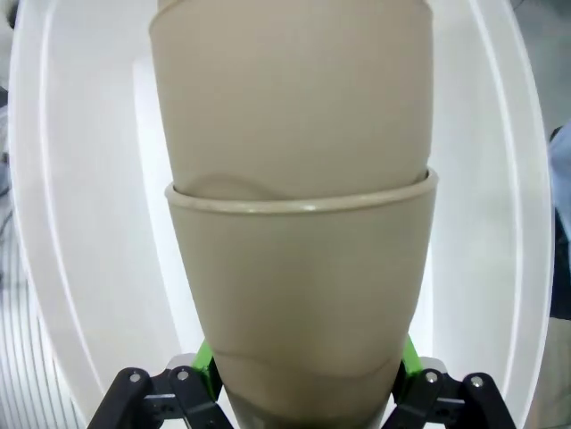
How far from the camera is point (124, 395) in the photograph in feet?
0.248

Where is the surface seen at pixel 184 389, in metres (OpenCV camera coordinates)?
(-0.030, 0.049, 0.084)

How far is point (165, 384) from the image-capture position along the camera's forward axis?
0.283ft

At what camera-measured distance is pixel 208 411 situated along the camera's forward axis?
0.079 m

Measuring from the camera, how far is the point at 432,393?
8.1 centimetres

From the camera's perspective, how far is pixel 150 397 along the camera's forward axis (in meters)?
0.081

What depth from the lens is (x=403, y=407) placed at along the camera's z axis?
0.256ft

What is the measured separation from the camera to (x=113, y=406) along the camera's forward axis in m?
0.072

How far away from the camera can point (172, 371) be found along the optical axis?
91 mm

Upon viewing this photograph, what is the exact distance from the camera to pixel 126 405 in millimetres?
73
